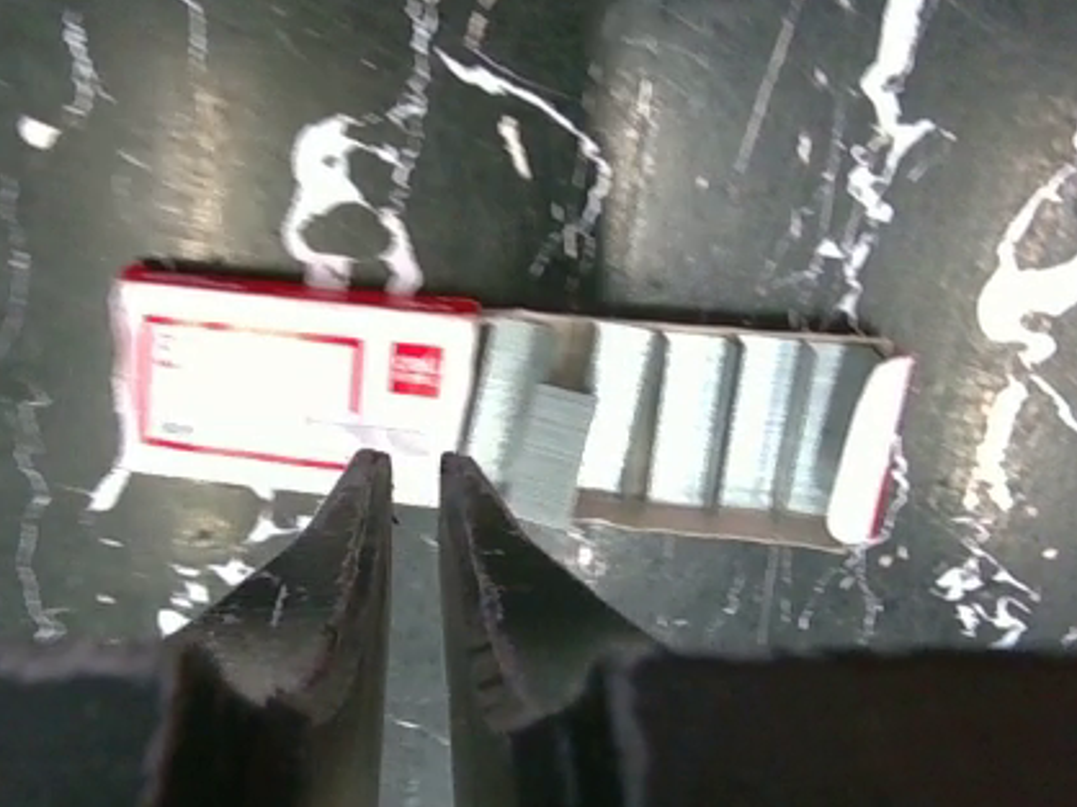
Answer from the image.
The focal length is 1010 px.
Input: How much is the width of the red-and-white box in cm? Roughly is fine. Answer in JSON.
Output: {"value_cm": 4}
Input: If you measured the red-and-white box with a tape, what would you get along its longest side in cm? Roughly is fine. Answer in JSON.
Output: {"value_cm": 7}
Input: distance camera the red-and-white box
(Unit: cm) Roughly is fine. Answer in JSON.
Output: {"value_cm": 19}
